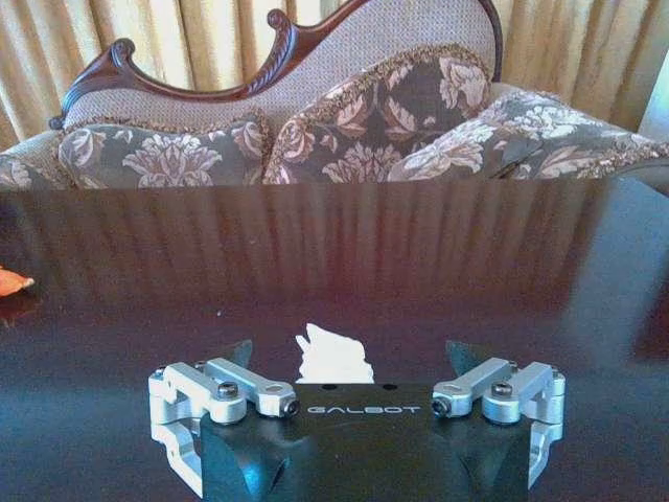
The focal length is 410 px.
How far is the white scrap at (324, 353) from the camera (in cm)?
24.7
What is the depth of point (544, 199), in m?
0.435
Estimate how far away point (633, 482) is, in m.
0.184
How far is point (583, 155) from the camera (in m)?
0.856
